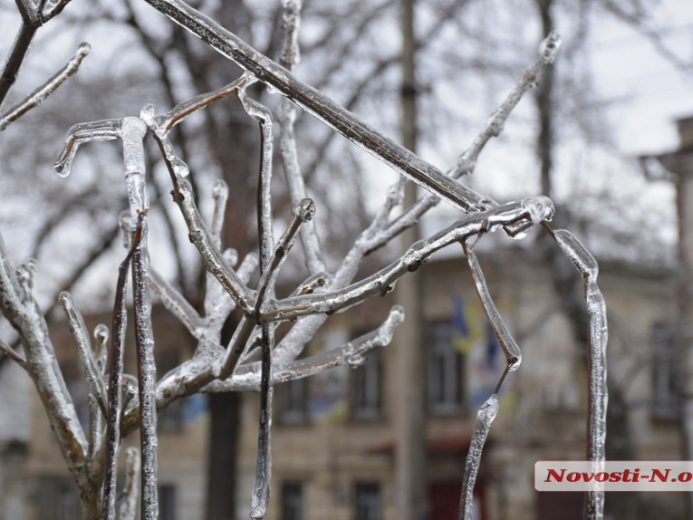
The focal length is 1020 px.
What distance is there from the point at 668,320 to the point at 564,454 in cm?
307

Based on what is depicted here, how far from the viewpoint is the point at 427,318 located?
16970 millimetres

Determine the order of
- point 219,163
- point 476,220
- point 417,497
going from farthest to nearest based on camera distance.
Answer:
point 219,163 > point 417,497 > point 476,220

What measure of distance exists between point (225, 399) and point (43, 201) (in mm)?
2943

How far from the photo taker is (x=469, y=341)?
16.0 metres

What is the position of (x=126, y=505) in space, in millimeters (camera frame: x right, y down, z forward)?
(-459, 513, 2140)

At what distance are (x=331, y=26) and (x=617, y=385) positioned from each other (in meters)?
5.23

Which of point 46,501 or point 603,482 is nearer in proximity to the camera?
point 603,482

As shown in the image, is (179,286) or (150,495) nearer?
(150,495)

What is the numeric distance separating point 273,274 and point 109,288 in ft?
32.8

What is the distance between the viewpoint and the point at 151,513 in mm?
1466

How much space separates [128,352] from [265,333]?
454 inches

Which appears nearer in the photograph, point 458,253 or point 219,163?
point 219,163

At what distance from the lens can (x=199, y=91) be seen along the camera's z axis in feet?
35.5

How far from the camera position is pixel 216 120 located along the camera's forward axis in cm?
1104

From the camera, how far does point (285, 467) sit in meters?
18.4

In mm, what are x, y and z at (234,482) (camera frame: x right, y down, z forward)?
(-1268, 2511, 11578)

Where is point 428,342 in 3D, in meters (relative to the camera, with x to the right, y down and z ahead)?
(1.35, 1.35, 16.70)

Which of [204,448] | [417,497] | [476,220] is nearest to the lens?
[476,220]

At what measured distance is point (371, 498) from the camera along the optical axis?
17340 millimetres

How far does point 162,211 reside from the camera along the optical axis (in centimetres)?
1115

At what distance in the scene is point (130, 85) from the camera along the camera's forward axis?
11083 mm

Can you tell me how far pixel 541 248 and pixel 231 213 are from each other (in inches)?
152
